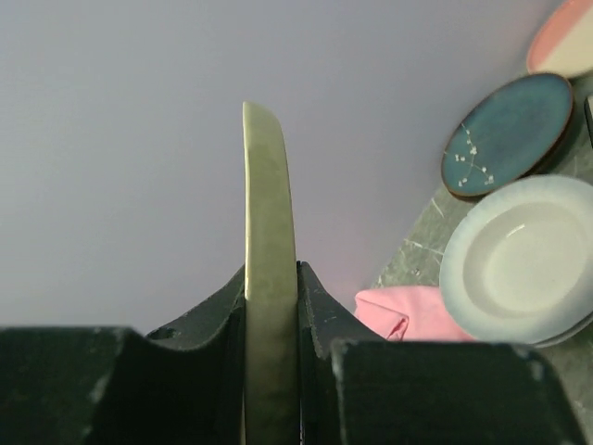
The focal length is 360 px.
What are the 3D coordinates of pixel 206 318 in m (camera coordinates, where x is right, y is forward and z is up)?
(-0.021, 0.085, -0.022)

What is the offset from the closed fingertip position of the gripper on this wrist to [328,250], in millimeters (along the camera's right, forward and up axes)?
(69, 544, -32)

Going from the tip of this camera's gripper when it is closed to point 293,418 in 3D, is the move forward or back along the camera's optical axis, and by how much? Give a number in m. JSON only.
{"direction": "back", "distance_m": 0.057}

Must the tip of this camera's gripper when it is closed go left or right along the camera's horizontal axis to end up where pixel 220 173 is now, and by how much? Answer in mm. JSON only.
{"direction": "left", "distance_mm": 120}

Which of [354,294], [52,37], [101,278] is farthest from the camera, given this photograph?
[354,294]

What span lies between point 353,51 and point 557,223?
39.4cm

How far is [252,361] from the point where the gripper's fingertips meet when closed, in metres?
0.058

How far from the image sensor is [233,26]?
0.550m

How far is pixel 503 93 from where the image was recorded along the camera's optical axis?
59.5 cm

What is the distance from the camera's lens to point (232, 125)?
0.595 meters

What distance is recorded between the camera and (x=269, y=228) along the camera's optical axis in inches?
4.16

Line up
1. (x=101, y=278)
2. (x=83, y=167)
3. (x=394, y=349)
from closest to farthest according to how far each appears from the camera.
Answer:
1. (x=394, y=349)
2. (x=83, y=167)
3. (x=101, y=278)

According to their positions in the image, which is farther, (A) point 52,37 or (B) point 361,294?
(B) point 361,294

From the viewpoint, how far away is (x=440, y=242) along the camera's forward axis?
2.002 ft

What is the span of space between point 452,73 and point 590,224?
377 mm

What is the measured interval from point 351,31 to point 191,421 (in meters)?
0.638

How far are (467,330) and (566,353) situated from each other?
0.094 meters

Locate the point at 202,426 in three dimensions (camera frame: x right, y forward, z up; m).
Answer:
(-0.016, 0.062, -0.035)

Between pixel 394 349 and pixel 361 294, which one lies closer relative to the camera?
pixel 394 349

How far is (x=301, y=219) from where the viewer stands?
2.184ft

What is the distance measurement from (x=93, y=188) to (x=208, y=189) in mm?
183

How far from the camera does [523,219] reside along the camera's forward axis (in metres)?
0.450

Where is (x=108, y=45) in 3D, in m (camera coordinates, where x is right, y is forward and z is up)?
(-0.269, 0.519, 0.259)

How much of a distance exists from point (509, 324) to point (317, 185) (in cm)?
37.1

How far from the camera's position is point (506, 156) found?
1.821 ft

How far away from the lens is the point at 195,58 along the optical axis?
55.3cm
